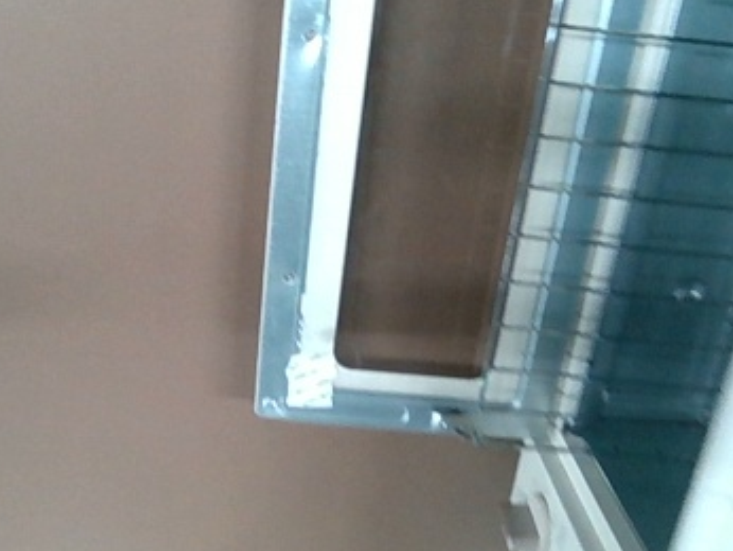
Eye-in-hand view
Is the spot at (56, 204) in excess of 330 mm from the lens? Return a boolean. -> True
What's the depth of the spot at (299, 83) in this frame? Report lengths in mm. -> 389
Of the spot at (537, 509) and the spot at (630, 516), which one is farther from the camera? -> spot at (537, 509)
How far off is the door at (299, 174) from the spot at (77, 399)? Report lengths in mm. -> 199
